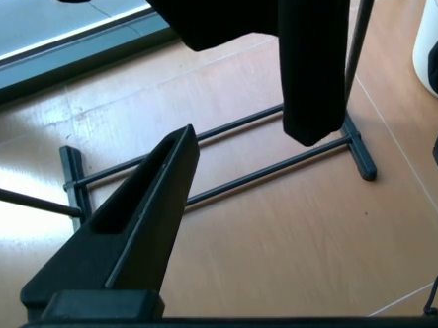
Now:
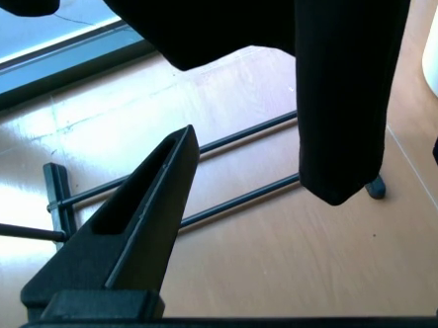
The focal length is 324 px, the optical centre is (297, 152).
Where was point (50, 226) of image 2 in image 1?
[67, 203]
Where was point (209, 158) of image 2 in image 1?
[213, 143]
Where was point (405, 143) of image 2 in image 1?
[396, 130]
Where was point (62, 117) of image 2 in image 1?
[76, 104]
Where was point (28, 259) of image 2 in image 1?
[45, 235]
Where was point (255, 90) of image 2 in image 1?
[257, 80]
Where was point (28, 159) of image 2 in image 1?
[44, 143]
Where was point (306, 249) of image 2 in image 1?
[303, 226]
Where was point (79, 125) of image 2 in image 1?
[92, 112]
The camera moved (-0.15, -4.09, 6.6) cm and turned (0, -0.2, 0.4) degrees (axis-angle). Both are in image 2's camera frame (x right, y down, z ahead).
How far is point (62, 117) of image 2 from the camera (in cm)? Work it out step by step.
Match in image 1: (76, 104)
Lens distortion: small
Without the rotation = (76, 104) rotated by (0, 0.2, -0.4) degrees = (77, 106)
Shift in x = 77 - 62 = 15 px
Pixels from centre = 77 - 297 = -220 px
Depth = (focal length × move right - pixels from centre × move ahead) / shift = (324 × (-0.15) - (-220) × 6.6) / 15 = (-48.6 - (-1452)) / 15 = 1403.4 / 15 = 93.6 cm
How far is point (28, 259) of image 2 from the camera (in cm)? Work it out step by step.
Match in image 1: (45, 235)
Lens distortion: too large to triangulate
Estimated depth ≈ 79.1 cm
